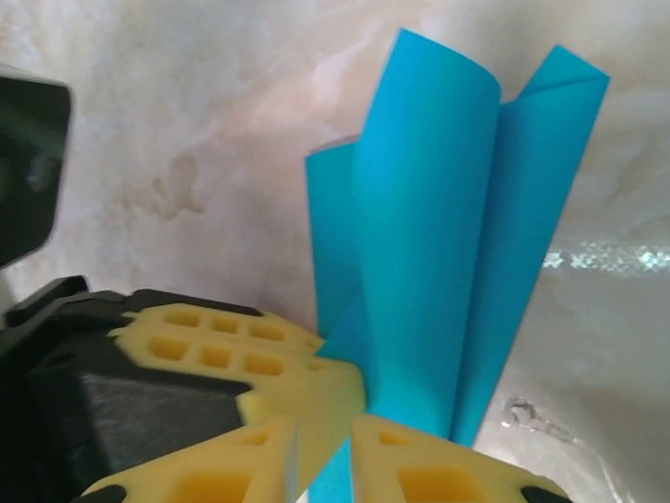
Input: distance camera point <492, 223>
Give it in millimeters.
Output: The camera is 102 millimeters from point <492, 223>.
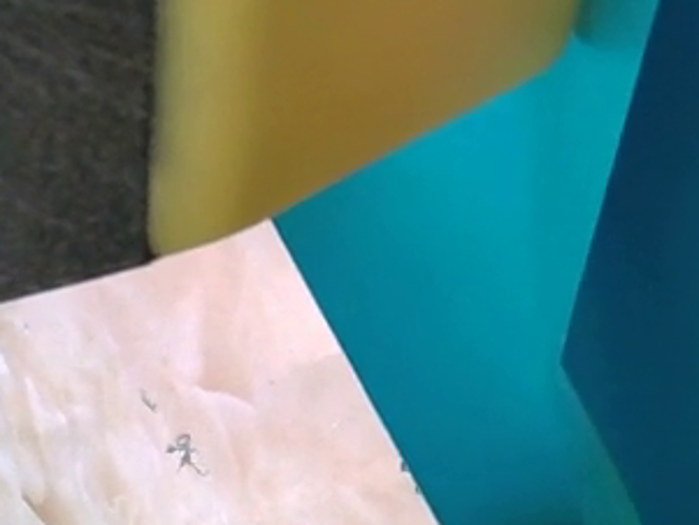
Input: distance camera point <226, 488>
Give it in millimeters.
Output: The camera is 150 millimeters from point <226, 488>.
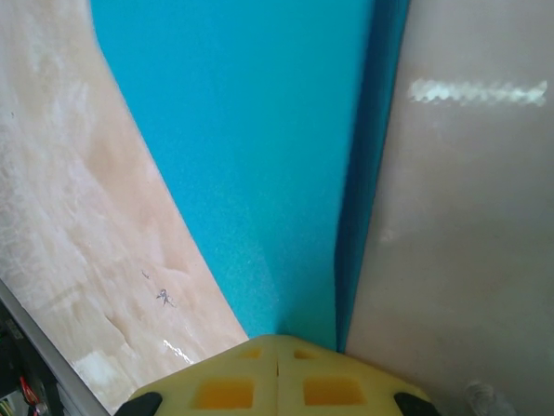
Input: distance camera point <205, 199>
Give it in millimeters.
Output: The camera is 94 millimeters from point <205, 199>.
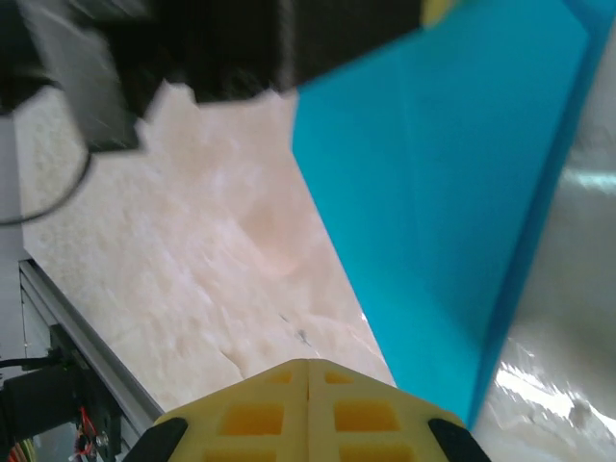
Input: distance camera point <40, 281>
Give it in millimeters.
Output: The camera is 523 millimeters from point <40, 281>.
